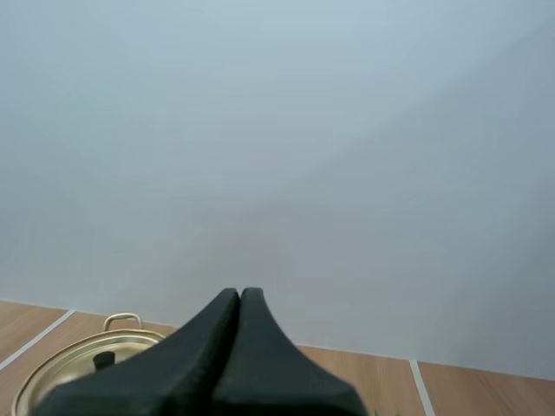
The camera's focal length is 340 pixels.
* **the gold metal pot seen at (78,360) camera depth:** 412 millimetres
